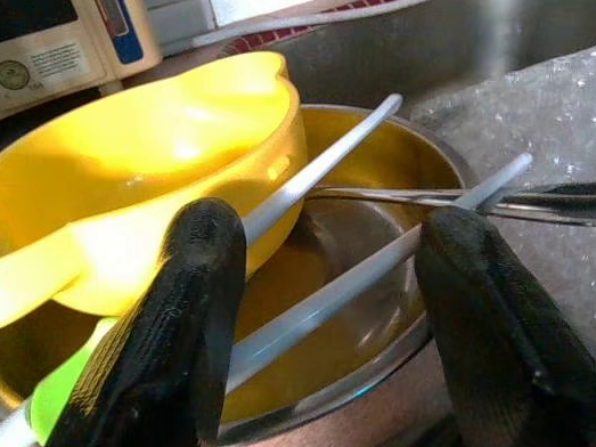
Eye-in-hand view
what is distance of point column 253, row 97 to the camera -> approx. 193 millimeters
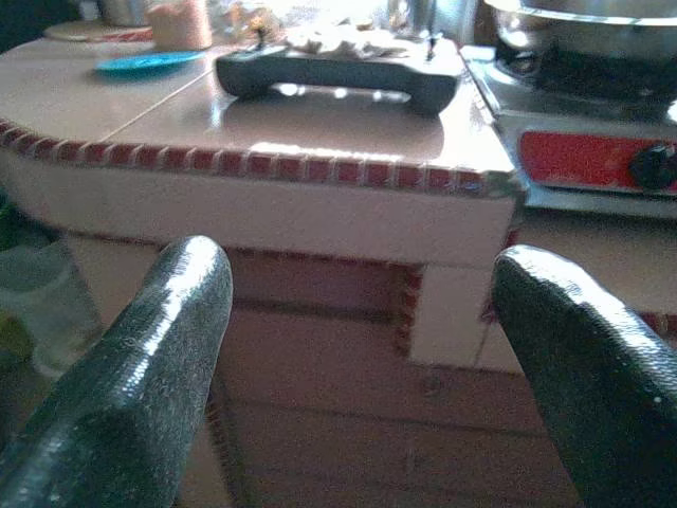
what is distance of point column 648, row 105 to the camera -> approx. 413 millimeters
